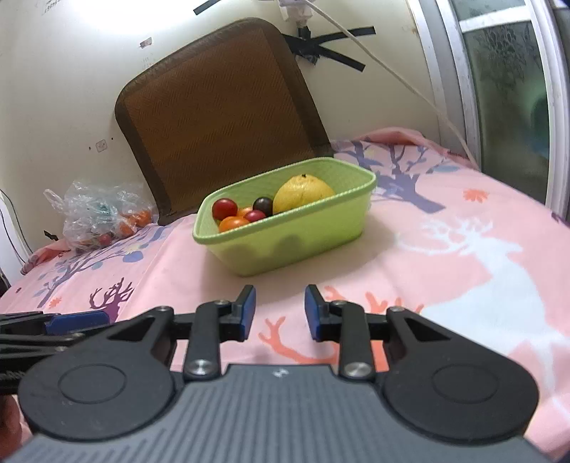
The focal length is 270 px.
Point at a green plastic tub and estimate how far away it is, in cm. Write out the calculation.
Position in the image: (289, 237)
Opposite edges: (200, 243), (374, 185)
Size in the image = sqrt((374 - 200)^2 + (243 - 185)^2) = 183 px
Real size: about 14.8 cm
Depth = focal length * real size / size in the image = 270 * 14.8 / 183 = 21.8 cm
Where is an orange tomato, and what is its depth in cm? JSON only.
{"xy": [232, 219], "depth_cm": 26.3}
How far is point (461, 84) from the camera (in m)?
0.379
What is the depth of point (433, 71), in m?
0.410
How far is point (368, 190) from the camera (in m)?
0.206
